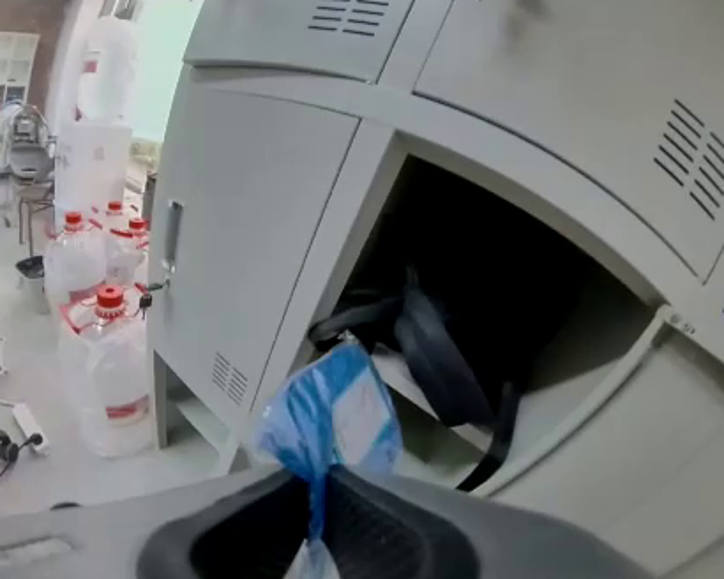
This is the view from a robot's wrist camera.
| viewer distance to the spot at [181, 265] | 330 mm |
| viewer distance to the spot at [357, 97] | 206 mm |
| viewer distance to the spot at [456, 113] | 185 mm |
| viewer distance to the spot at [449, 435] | 477 mm |
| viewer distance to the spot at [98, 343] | 387 mm |
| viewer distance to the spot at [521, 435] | 266 mm |
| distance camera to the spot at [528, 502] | 175 mm |
